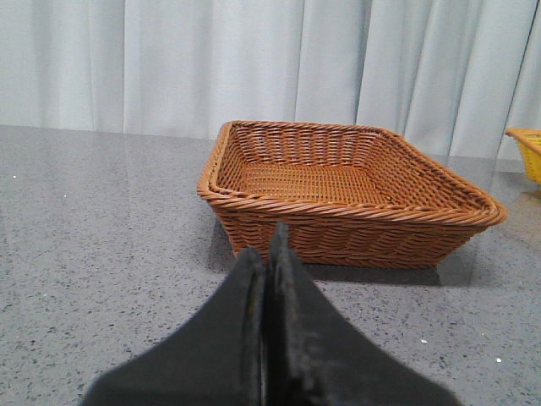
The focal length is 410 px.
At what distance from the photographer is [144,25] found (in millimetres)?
718

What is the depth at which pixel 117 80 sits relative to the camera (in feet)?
2.450

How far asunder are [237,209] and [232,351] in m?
0.230

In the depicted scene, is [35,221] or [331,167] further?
[331,167]

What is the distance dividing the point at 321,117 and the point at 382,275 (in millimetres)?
476

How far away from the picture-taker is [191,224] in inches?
16.16

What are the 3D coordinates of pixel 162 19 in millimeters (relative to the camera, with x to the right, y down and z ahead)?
(-186, -282, 717)

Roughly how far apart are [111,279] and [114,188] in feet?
0.685

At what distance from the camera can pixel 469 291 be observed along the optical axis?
0.330m

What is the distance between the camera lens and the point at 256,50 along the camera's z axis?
29.09 inches

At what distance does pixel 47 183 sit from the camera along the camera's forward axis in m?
0.501

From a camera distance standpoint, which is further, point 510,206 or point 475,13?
point 475,13

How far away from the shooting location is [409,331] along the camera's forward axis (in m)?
0.277

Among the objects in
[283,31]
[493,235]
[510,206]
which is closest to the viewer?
[493,235]

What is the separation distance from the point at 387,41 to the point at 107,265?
60.6 centimetres

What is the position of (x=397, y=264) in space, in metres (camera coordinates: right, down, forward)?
(0.106, 0.067, 0.349)

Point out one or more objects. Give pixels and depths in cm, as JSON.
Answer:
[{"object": "brown wicker basket", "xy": [347, 211], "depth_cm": 29.8}]

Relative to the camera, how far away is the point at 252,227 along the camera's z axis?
31.2cm
